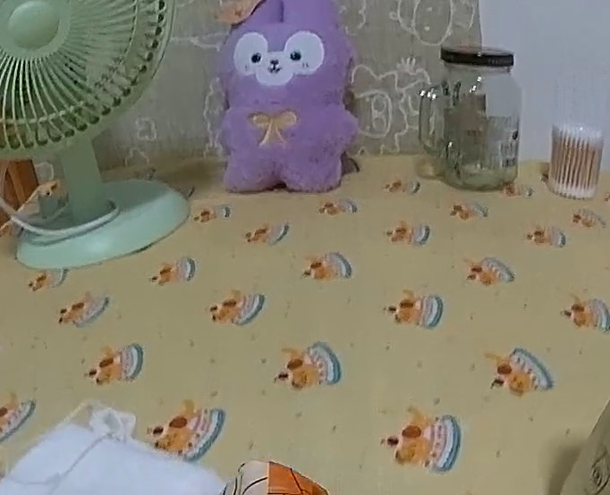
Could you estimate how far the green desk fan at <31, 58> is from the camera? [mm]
338mm.
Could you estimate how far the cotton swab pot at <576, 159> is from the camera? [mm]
516mm.
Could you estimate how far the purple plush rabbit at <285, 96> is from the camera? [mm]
527mm.
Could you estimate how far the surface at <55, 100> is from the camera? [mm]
369mm.
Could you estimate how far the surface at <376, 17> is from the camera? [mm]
588mm.
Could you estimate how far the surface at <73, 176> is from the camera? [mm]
487mm.
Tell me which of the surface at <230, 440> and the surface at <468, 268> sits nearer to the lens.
The surface at <230, 440>.
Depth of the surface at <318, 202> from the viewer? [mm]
526mm.
